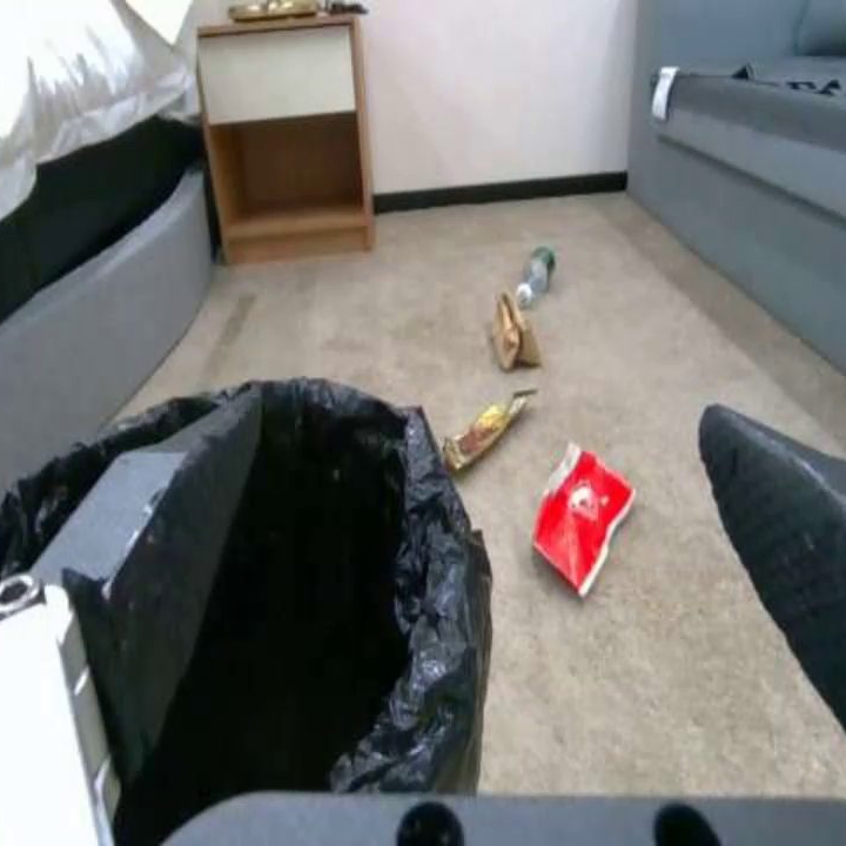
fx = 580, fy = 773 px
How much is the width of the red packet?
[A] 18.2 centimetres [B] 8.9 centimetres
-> [B]
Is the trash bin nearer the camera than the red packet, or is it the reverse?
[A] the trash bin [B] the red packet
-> [A]
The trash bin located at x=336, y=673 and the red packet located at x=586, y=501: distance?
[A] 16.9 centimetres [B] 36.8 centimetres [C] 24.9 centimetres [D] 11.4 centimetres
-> [B]
